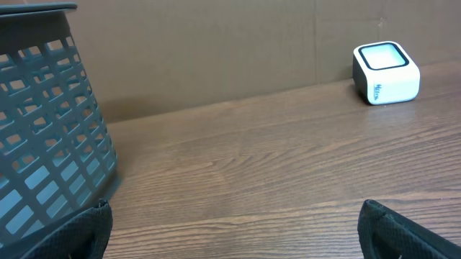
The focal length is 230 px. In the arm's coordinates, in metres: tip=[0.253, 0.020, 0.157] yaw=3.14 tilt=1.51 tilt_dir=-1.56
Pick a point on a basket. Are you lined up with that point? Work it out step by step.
Basket: pixel (58, 155)
Going straight down, the gripper lands: below the image
Offset right in the image ≈ -0.230 m
Offset up in the image ≈ 0.170 m
Image right, in the arm's axes = (cos(yaw), sin(yaw)) = (cos(3.14), sin(3.14)) = (-1.000, 0.002)
Image up, in the arm's axes = (-sin(yaw), cos(yaw)) = (-0.002, -1.000)
Move = offset right × image right + offset up × image up = -0.230 × (-1.000, 0.002) + 0.170 × (-0.002, -1.000) = (0.230, -0.170) m
New position = tip + move = (0.253, 0.020) + (0.230, -0.170) = (0.483, -0.150) m
Length of the move = √(0.230² + (-0.170)²) = 0.286 m
Lined up (within 0.02 m)? 0.286 ≥ 0.02, so no
